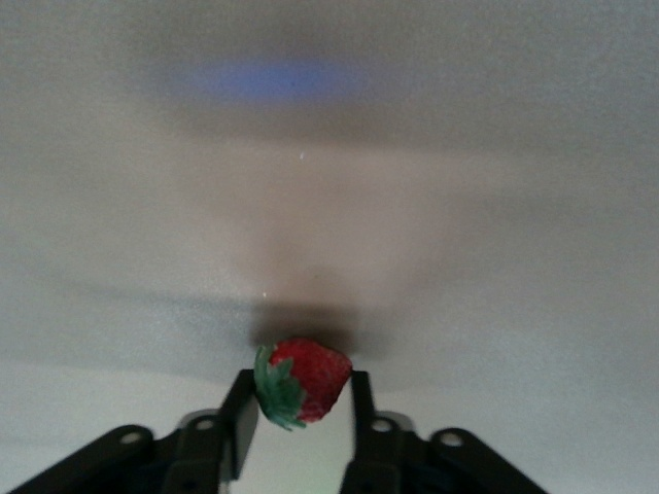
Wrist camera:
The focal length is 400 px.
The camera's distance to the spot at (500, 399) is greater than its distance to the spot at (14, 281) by 35 millimetres.
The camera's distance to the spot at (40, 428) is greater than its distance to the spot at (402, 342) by 41 millimetres.
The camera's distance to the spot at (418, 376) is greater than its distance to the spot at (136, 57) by 68 millimetres.
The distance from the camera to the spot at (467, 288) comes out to 133 millimetres.
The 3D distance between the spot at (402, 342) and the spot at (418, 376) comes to 22 millimetres.
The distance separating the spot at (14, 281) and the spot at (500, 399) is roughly 192 millimetres.
